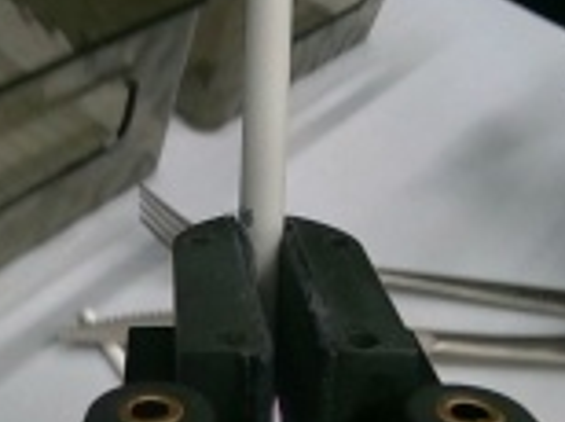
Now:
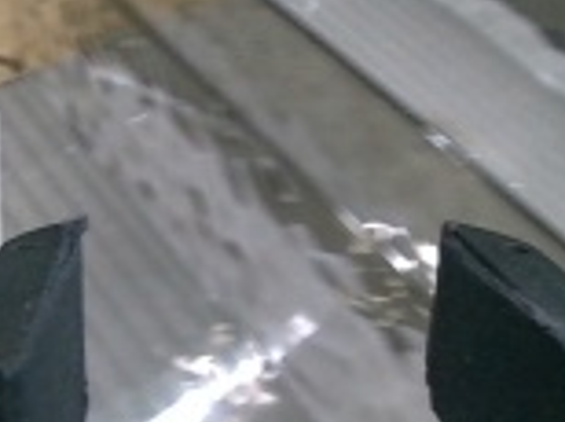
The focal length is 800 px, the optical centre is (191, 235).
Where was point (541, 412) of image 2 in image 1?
on the gripper
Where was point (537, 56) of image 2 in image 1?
out of view
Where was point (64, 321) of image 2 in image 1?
on the gripper
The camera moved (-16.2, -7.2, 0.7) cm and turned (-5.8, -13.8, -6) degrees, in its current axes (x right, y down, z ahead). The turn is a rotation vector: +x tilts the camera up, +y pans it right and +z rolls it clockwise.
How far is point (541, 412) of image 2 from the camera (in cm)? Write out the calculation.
Match in image 1: it moves with the camera, so can't triangulate
Estimated depth ~ 7.6 cm
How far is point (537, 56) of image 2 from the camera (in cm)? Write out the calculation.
Match in image 1: out of view, so can't triangulate
Estimated depth ~ 35.1 cm
